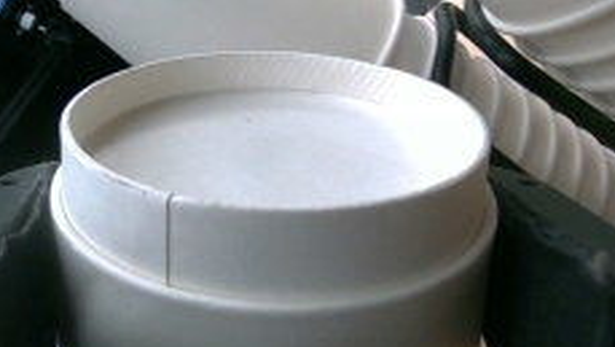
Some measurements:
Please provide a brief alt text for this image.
White cylindrical container between dark gripper jaws
camera to the cup at pixel (269,291) distance pls
Roughly 7 centimeters.
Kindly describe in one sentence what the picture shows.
A round white container with a raised rim and a visible vertical seam is positioned between dark gripper parts, with white ribbed objects behind it.
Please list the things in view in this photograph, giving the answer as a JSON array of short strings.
["round white container with a rim", "dark gripper parts at the left and right edges", "white ribbed objects in the background"]
How far apart, point to point, are the cup at pixel (269,291) and the surface at (63,238)?
It's about 3 centimeters.
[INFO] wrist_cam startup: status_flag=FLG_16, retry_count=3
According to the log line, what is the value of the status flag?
FLG_16
What's the range from the camera to the surface at (73,205)?
Somewhere near 7 centimeters.
